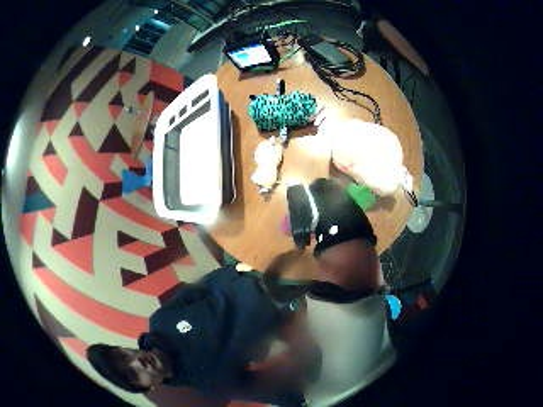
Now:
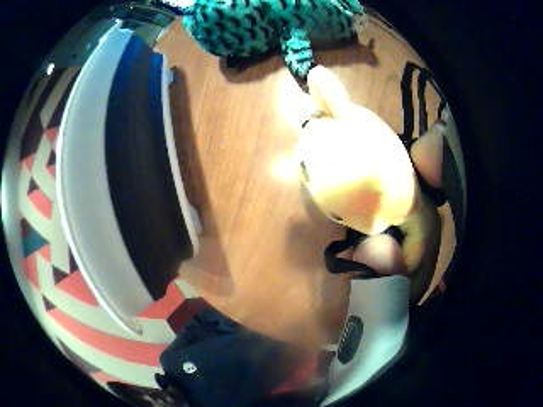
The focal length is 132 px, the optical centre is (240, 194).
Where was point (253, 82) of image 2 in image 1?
[268, 137]
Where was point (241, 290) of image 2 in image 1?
[248, 228]
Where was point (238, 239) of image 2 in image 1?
[252, 197]
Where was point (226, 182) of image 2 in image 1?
[251, 173]
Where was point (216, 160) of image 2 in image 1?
[248, 163]
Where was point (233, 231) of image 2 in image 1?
[250, 193]
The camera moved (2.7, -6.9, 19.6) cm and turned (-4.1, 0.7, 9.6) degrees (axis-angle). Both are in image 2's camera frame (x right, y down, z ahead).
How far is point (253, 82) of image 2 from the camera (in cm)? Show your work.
Same point in image 1: (268, 137)
Lens distortion: too large to triangulate
Depth by eye ≈ 9.4 cm
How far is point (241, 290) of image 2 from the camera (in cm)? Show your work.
Same point in image 1: (248, 228)
Lens distortion: too large to triangulate
Depth by eye ≈ 15.2 cm
